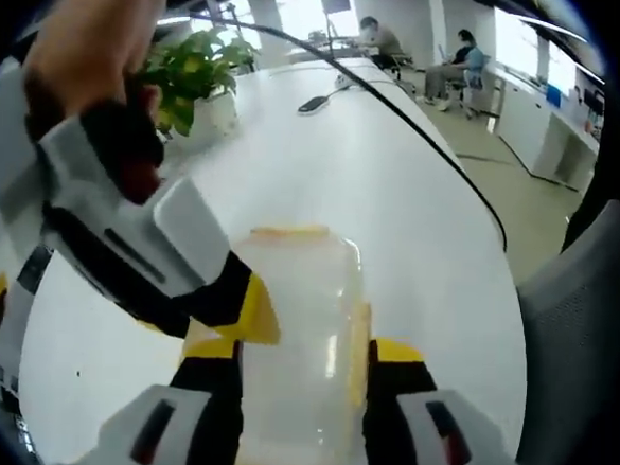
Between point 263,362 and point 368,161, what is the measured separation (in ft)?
1.02

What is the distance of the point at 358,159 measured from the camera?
1.125 feet

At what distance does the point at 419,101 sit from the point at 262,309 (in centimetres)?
372.7

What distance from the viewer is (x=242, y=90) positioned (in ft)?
2.89

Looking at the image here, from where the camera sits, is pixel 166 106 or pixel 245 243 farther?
pixel 166 106

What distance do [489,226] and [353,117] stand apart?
0.37m

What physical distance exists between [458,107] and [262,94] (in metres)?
3.45

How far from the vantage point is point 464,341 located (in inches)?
6.03

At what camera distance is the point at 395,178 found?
30.2 centimetres

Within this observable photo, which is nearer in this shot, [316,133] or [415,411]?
[415,411]

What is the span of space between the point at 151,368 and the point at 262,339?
21.4 cm

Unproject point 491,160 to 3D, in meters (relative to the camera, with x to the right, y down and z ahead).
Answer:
(1.892, -0.762, 1.672)

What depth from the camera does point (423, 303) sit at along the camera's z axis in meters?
0.19

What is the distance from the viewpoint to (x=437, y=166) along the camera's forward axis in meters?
0.31

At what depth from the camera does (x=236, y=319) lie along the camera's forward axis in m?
0.07

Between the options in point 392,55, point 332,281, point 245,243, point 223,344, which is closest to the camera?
point 223,344

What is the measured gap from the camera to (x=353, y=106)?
0.50 m

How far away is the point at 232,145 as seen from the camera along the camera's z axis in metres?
0.45

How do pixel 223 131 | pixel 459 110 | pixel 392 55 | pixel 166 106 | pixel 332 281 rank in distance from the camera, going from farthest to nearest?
pixel 392 55 > pixel 459 110 > pixel 223 131 > pixel 166 106 > pixel 332 281

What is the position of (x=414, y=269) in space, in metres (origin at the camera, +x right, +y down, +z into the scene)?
(0.109, 0.038, 0.211)

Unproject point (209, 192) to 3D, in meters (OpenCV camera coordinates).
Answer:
(-0.172, -0.070, 0.353)

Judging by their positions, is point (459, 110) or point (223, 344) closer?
point (223, 344)

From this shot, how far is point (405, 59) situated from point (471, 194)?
4991 mm
